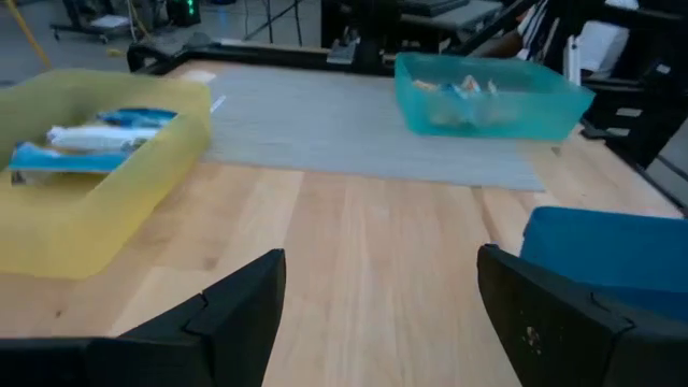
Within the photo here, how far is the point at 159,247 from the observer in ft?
0.930

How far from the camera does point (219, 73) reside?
0.643m

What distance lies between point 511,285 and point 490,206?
30.1 centimetres

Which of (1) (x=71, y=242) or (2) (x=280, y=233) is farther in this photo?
(2) (x=280, y=233)

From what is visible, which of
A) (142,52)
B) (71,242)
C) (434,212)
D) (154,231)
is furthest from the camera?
(142,52)

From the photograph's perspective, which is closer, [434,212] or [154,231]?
[154,231]

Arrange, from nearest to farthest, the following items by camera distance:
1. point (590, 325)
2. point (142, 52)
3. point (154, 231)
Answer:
point (590, 325), point (154, 231), point (142, 52)

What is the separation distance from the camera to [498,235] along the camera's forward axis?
0.330 m

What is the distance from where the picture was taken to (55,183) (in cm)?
34.0

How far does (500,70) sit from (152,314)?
0.621 meters

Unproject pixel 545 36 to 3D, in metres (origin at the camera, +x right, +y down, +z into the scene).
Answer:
(0.385, -0.312, 0.667)

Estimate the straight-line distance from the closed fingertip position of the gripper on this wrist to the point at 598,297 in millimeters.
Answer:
57

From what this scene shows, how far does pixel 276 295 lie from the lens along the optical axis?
0.313 feet

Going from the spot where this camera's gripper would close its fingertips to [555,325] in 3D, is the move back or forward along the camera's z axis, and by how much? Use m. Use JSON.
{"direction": "back", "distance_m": 0.037}

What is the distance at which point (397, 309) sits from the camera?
25.4 cm

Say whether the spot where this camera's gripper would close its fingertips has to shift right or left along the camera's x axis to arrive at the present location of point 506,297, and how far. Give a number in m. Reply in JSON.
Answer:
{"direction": "right", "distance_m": 0.032}

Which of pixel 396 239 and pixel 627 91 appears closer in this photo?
pixel 396 239

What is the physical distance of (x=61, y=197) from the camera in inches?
12.71

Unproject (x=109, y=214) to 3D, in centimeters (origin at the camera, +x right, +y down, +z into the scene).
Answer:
(-17.5, 1.3, 25.3)

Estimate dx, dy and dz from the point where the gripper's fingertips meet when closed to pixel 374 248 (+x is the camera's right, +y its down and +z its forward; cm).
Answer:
(1.4, 2.6, 19.4)

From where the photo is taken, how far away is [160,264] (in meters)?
0.269

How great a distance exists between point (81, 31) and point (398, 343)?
503.7 cm

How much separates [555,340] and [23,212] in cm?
40.1

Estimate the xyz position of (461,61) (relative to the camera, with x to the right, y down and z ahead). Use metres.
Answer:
(0.198, -0.232, 0.595)

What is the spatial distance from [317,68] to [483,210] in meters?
0.478

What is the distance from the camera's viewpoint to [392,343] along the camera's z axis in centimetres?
23.2

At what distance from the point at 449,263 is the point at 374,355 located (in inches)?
4.34
